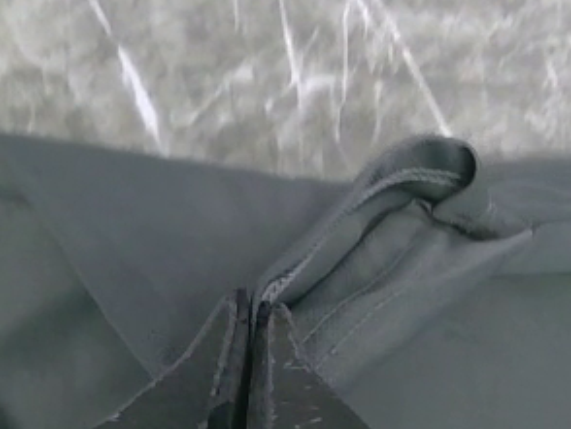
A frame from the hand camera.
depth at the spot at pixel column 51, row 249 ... 24.2 cm
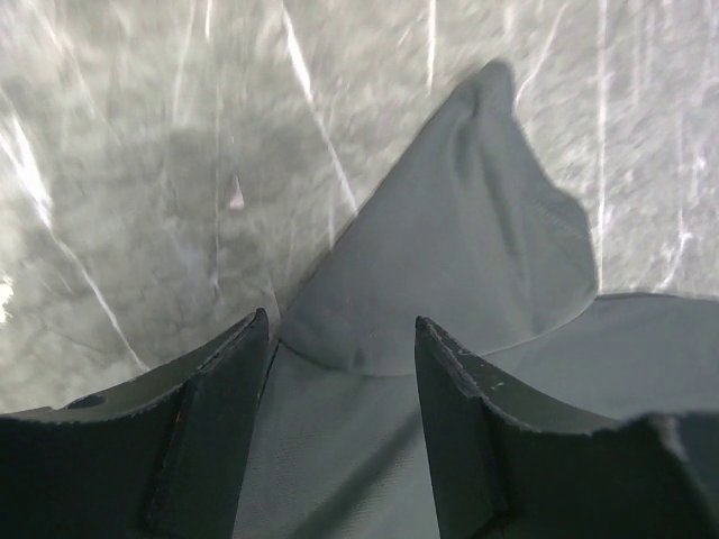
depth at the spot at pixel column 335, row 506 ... 18.6 cm
